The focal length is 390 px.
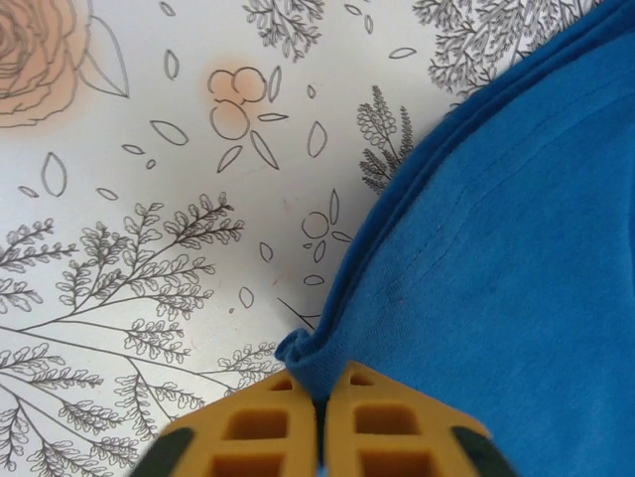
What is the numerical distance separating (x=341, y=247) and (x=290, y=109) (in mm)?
43

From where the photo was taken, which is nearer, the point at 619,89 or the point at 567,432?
the point at 619,89

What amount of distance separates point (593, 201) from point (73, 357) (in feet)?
0.544

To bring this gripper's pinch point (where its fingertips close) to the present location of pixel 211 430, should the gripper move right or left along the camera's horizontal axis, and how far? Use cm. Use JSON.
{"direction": "left", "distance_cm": 1.8}

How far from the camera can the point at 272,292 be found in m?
0.117

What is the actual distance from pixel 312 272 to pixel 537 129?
0.259 feet

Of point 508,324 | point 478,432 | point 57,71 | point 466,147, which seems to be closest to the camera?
point 478,432

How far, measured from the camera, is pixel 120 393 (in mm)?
115

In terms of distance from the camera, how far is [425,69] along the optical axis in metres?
0.105

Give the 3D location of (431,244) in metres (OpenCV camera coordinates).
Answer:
(0.035, 0.002, 0.117)

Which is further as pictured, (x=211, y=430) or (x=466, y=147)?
(x=466, y=147)

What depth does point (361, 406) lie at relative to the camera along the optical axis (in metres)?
0.071

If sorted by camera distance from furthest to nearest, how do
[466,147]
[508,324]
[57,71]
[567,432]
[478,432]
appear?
1. [567,432]
2. [508,324]
3. [466,147]
4. [57,71]
5. [478,432]

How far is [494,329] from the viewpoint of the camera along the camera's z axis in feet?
0.448

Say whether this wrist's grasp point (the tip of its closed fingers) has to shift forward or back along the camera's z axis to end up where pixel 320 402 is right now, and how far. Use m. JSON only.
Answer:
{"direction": "back", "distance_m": 0.019}

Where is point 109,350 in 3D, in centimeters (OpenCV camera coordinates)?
(-5.7, 3.1, 10.9)

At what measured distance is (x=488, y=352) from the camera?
140 millimetres

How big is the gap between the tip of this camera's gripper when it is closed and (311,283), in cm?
3.4

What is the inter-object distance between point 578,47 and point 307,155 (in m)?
0.086

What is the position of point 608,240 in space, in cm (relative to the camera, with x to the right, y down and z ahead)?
(10.3, 0.1, 13.5)

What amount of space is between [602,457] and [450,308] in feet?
0.398

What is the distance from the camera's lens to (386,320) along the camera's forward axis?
0.123m

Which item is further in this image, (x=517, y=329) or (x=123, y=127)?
(x=517, y=329)

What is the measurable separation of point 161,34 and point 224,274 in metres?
0.061

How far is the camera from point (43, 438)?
0.113 m

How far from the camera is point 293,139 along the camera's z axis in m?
0.102

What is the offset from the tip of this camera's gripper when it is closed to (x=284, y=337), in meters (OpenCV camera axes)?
(-0.011, -0.004, 0.031)
